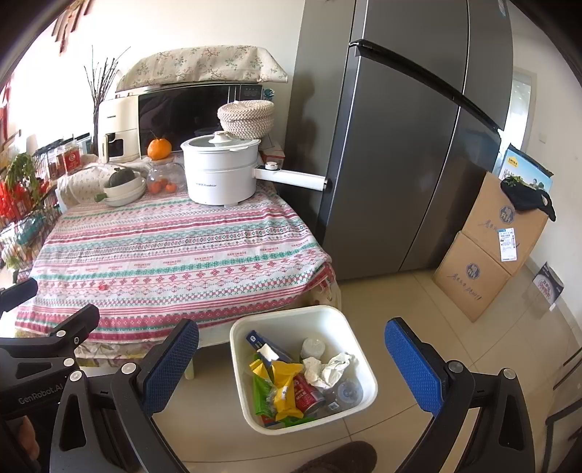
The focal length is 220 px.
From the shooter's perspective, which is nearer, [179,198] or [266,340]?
[266,340]

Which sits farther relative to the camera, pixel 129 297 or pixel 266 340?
pixel 266 340

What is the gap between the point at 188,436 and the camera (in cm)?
37.3

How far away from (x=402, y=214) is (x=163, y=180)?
0.80m

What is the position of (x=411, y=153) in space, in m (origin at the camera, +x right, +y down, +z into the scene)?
(0.350, -0.302, 0.542)

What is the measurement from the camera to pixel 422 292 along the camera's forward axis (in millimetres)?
867

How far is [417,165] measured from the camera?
57.5cm

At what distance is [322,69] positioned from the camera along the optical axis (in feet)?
1.73

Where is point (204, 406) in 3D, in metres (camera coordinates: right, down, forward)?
(-0.224, 0.385, 0.449)

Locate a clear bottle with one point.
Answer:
(346,395)

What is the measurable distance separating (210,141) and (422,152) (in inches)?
24.89

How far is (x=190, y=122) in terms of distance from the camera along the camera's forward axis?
0.60 metres

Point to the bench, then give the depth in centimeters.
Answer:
(175,255), 43.2 centimeters

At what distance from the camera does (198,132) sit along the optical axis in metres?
0.64

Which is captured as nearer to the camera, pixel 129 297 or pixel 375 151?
pixel 129 297

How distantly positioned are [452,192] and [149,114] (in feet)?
3.76

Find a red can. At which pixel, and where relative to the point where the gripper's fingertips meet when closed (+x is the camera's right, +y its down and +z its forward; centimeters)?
(307, 395), offset (2.6, 20.6, 20.7)

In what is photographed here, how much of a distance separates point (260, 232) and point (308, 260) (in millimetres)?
151

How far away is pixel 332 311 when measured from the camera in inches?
17.04

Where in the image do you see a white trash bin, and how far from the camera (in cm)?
(304, 368), 38.4 cm

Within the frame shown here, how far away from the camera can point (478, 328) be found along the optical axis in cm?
72.1
